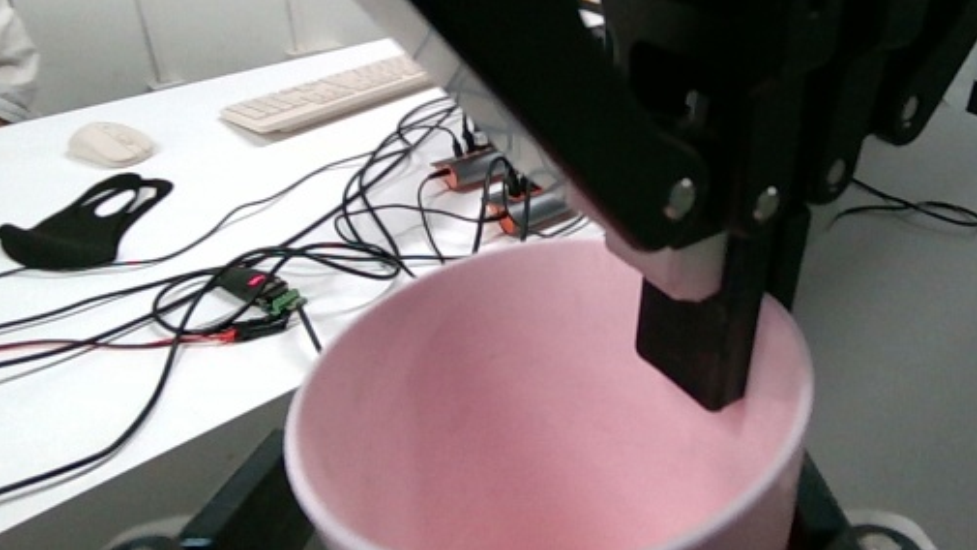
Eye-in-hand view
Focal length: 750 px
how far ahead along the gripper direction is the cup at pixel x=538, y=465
About 1.0 centimeters, forward only.

